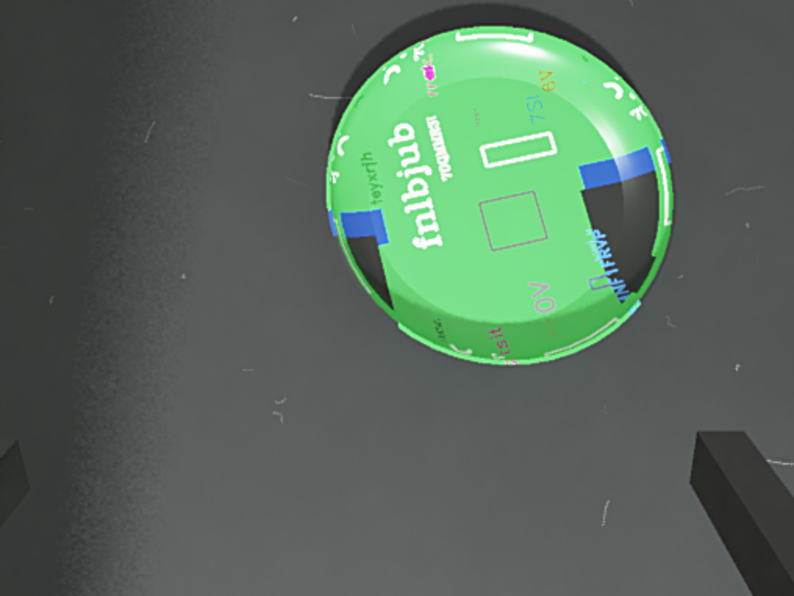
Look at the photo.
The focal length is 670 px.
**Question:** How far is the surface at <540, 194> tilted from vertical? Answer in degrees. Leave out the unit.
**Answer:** 90

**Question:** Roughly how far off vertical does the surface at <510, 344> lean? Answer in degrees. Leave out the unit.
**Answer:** 55

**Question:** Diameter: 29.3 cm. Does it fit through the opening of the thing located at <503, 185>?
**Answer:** No.

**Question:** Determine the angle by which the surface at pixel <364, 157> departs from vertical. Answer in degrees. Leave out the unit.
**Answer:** 63

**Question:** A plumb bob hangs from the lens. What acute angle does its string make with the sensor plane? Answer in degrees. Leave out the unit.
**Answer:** 82

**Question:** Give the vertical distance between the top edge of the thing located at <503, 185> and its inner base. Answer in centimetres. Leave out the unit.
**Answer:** 1.3

